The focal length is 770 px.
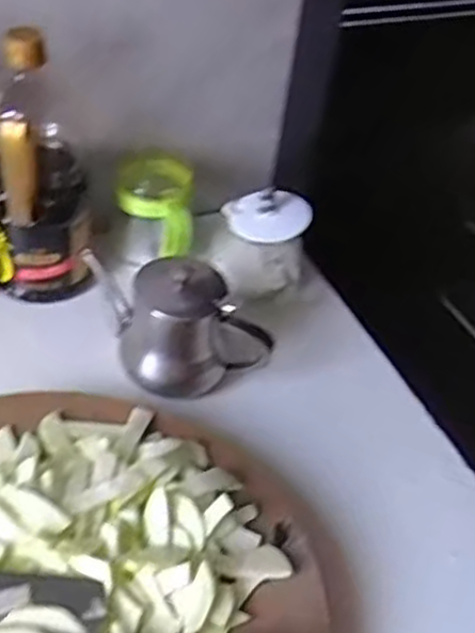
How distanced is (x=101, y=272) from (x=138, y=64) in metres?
0.219

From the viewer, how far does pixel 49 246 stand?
28.59 inches

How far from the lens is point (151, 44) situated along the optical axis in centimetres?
73.7

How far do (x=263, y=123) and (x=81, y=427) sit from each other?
1.416ft

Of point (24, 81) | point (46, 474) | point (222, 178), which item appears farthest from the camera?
point (222, 178)

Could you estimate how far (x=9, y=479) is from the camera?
0.521 metres

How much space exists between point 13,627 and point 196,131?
0.561 m

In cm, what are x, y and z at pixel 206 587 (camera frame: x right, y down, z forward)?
(-2.0, 17.6, 50.0)

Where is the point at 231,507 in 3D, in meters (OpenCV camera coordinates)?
(-0.005, 0.135, 0.543)

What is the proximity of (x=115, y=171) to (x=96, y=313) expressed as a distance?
157 mm

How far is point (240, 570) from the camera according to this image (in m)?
0.528

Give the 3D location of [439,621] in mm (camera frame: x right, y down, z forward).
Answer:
(165, 251, 639)

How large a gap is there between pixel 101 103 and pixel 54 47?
0.078 m

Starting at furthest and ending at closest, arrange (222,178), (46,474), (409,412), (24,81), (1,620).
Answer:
(222,178)
(409,412)
(24,81)
(46,474)
(1,620)

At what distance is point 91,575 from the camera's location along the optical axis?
1.591 feet

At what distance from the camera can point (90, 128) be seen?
80.3cm

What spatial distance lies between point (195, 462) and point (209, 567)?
104 mm

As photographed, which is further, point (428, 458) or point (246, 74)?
point (246, 74)

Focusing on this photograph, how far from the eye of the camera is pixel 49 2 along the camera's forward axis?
26.85 inches

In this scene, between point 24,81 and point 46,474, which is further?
point 24,81

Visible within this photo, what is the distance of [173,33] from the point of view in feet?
2.399

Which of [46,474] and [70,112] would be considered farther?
[70,112]

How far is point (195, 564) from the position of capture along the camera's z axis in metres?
0.510
